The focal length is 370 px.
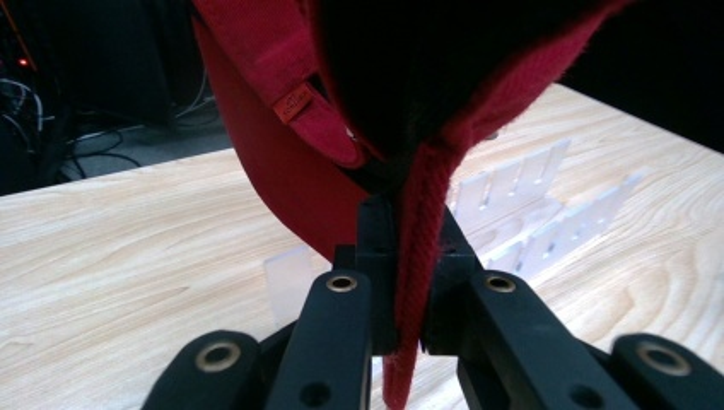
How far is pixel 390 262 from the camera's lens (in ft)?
0.269

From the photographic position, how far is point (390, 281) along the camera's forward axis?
0.269 ft

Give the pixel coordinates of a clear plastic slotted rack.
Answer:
[547,212]

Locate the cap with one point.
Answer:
[282, 171]
